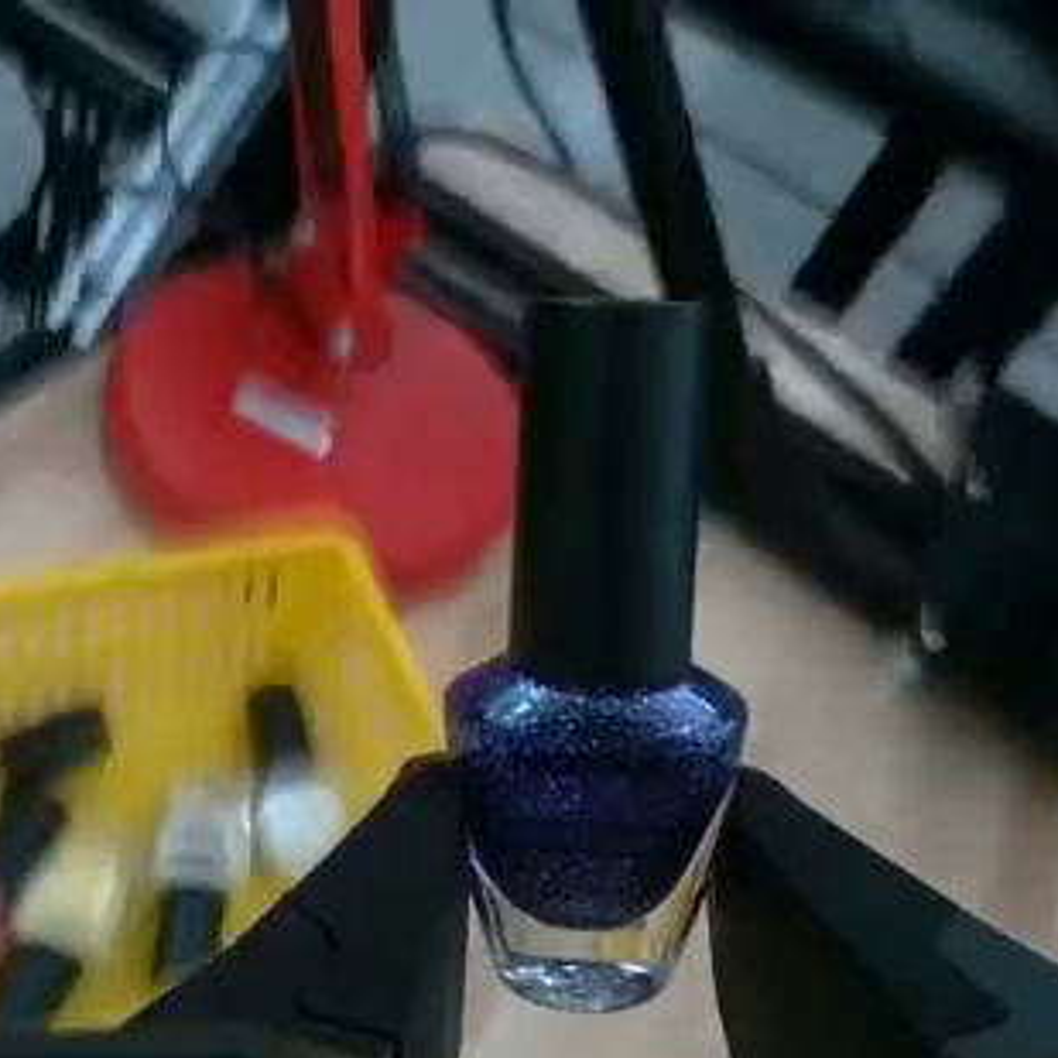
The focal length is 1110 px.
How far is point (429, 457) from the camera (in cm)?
36.9
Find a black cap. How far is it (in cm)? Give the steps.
Pixel: (614, 392)
Edges: (599, 687), (619, 304)
Size in the image = √((619 − 599)² + (687 − 304)²) = 384 px
Real size ≈ 3.0 cm
Depth = focal length × real size ÷ size in the image = 1110 × 3.0 ÷ 384 = 8.7 cm
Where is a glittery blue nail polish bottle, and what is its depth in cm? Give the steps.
Pixel: (594, 720)
Edges: (552, 302), (627, 1004)
Size in the image = √((627 − 552)² + (1004 − 302)²) = 706 px
Real size ≈ 5.9 cm
Depth = focal length × real size ÷ size in the image = 1110 × 5.9 ÷ 706 = 9.3 cm
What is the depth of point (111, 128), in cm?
38.6
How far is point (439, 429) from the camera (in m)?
0.377
